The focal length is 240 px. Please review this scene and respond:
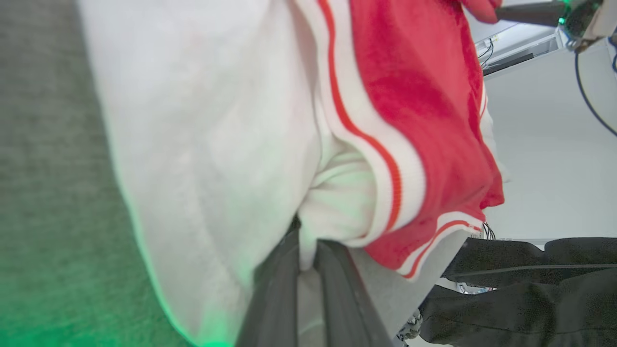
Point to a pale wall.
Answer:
[544, 154]

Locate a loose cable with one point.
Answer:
(582,89)

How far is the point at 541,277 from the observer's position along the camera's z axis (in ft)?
2.303

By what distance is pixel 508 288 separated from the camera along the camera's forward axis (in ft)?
1.961

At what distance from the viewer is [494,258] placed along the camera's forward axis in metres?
0.813

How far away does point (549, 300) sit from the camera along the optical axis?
0.563m

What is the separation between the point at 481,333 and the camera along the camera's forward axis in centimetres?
56.8

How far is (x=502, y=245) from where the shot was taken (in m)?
0.827
